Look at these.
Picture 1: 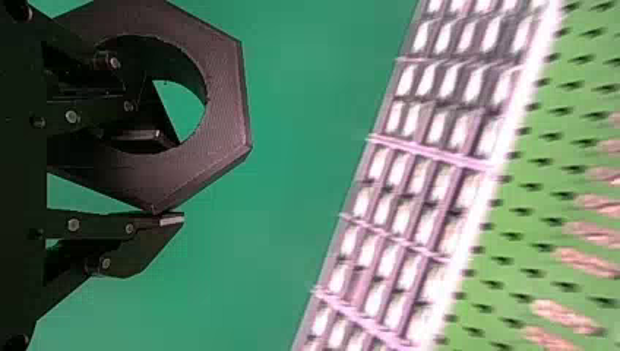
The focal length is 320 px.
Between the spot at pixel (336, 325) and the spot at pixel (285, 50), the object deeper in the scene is the spot at pixel (336, 325).
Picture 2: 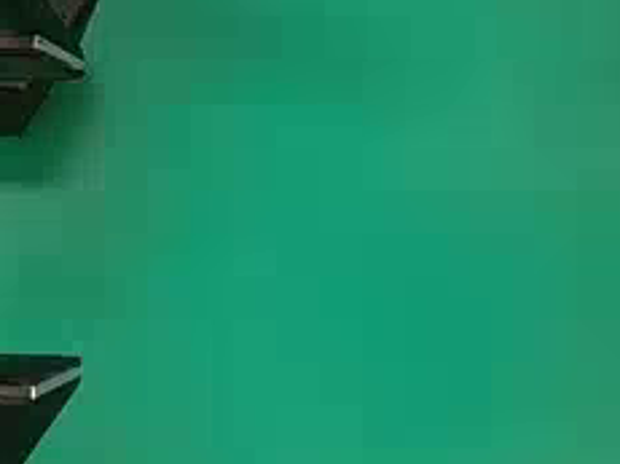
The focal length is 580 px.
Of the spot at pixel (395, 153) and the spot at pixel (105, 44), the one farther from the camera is the spot at pixel (395, 153).
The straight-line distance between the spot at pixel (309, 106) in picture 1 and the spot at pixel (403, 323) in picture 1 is 15.7 inches.
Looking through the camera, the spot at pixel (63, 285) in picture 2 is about 9.3 inches away.
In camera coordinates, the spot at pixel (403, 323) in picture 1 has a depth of 21.2 inches.
